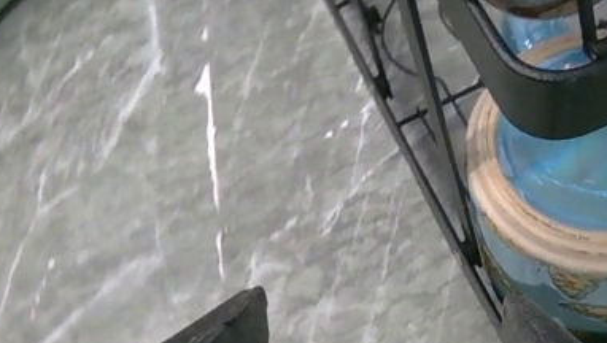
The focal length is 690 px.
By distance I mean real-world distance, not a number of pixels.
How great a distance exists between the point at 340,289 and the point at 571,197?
17.8 cm

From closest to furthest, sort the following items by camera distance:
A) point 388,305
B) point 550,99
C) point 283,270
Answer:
1. point 550,99
2. point 388,305
3. point 283,270

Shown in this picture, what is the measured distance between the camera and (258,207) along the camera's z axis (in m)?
0.39

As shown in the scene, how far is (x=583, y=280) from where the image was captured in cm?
19.1

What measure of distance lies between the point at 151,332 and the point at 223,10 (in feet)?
0.69

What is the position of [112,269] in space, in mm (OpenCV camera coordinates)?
(-104, 55, 398)

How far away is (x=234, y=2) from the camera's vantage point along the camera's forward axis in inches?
18.16

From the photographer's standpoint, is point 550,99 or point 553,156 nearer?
point 550,99

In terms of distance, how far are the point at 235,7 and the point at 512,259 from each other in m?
0.30

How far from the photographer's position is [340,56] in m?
0.42

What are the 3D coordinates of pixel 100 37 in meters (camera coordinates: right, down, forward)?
(-0.129, -0.086, 0.482)

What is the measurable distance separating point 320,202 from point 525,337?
0.874 ft

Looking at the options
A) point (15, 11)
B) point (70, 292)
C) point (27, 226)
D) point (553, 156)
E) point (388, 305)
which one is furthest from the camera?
point (15, 11)

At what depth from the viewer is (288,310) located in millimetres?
354

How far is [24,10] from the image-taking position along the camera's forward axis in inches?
20.29

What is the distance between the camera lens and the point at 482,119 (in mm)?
213

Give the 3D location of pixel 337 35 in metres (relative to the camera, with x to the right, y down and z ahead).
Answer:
(0.022, -0.081, 0.425)

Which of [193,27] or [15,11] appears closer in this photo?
[193,27]

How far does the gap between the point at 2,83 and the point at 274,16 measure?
0.19 meters

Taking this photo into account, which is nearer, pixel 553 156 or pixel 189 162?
pixel 553 156

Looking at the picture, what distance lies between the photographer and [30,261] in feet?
1.37

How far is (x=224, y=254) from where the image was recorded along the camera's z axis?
0.38 meters

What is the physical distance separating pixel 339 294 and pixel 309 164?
7.9cm
